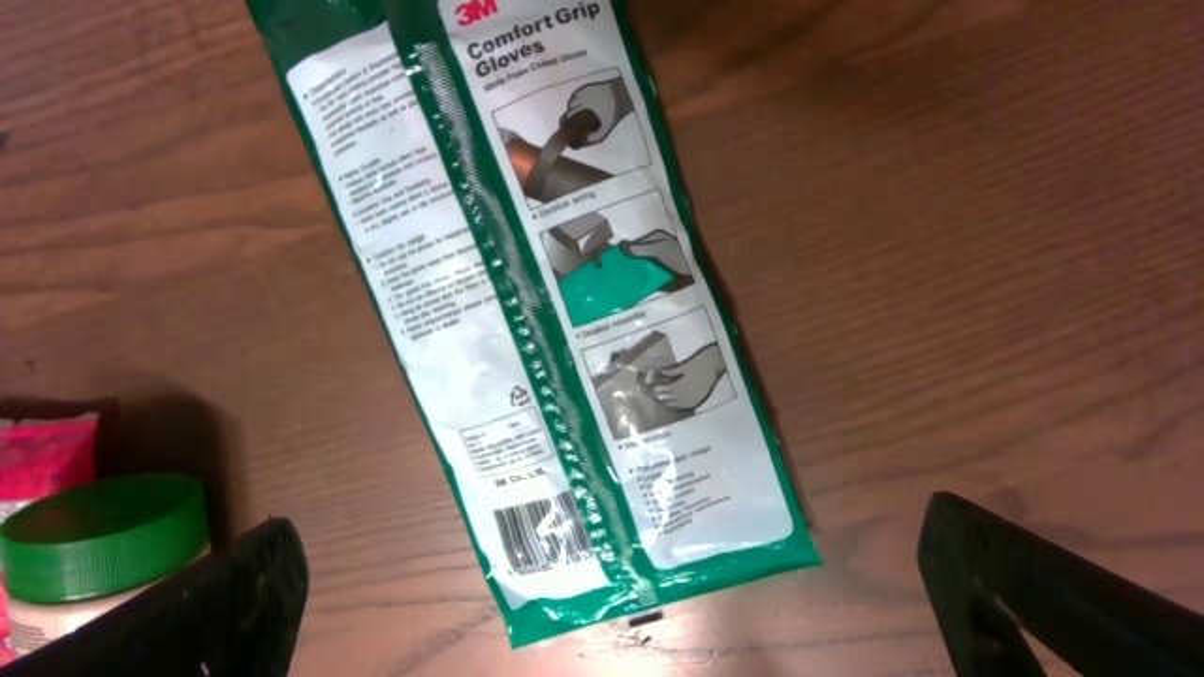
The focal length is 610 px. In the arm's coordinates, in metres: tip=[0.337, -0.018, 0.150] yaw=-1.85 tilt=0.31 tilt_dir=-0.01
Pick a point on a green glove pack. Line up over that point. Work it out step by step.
Green glove pack: at (548, 303)
Going straight down, the gripper lands at: (629, 379)
Gap right in the picture: about -0.031 m
Gap up in the picture: about 0.029 m
Picture right, in the arm's axes = (cos(yaw), sin(yaw)) = (cos(-1.85), sin(-1.85)) = (-0.276, -0.961)
Picture up, in the arm's axes = (-sin(yaw), cos(yaw)) = (0.961, -0.276)
Move = gap right * picture right + gap up * picture up = -0.031 * (-0.276, -0.961) + 0.029 * (0.961, -0.276) = (0.036, 0.022) m
New position = tip + move = (0.337, -0.018) + (0.036, 0.022) = (0.373, 0.004) m
Distance to move = sqrt(0.036^2 + 0.022^2) = 0.042 m
Lined up to begin with (within 0.02 m)? 0.042 >= 0.02, so no
